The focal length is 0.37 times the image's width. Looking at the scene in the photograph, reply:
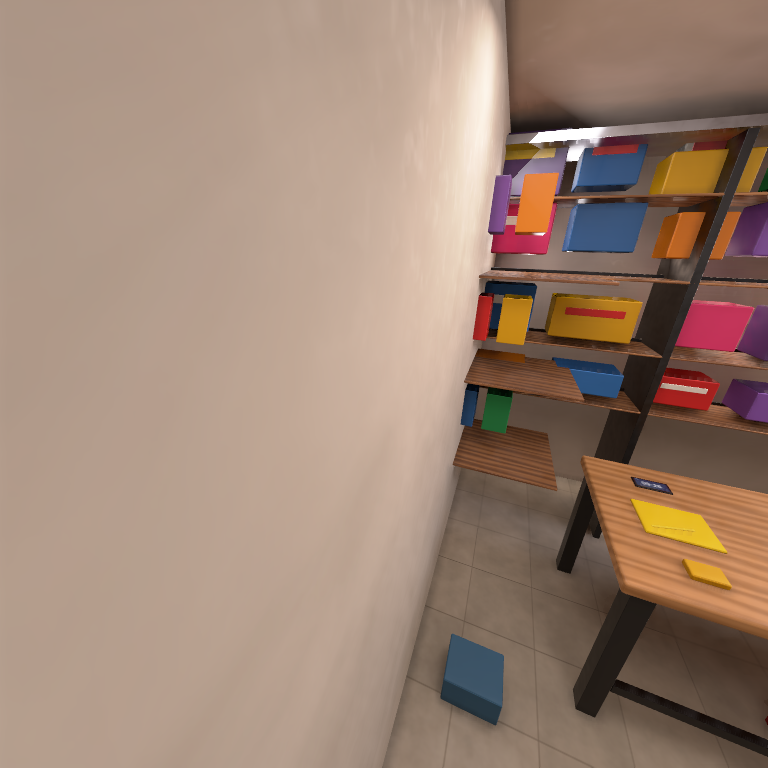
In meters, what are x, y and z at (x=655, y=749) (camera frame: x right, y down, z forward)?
(1.010, 1.360, 1.176)

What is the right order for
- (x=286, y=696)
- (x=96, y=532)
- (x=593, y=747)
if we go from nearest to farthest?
(x=96, y=532) → (x=286, y=696) → (x=593, y=747)

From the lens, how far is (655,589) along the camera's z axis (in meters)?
0.977

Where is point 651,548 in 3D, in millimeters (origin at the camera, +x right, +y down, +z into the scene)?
(945, 581, 1118)

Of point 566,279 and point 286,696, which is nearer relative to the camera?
point 286,696

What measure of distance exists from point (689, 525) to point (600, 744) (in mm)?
884

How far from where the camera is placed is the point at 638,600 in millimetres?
1013

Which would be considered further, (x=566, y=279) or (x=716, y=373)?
(x=716, y=373)

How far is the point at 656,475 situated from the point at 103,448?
201.4 centimetres

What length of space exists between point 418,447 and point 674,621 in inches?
76.33

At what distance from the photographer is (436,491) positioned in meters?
1.257

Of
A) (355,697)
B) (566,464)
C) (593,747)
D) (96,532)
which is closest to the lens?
(96,532)

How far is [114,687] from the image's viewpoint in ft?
0.488

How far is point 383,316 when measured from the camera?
394 mm

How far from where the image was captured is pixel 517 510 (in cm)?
227.3

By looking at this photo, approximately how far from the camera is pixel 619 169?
151.4cm

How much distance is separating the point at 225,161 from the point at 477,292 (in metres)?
1.436

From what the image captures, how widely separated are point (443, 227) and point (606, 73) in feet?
3.896

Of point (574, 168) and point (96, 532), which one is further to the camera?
point (574, 168)

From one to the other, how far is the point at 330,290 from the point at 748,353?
2325mm

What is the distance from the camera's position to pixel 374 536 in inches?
20.60

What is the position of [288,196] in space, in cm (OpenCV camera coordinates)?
(-6.1, -12.0, 20.2)

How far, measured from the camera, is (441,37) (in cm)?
42.2
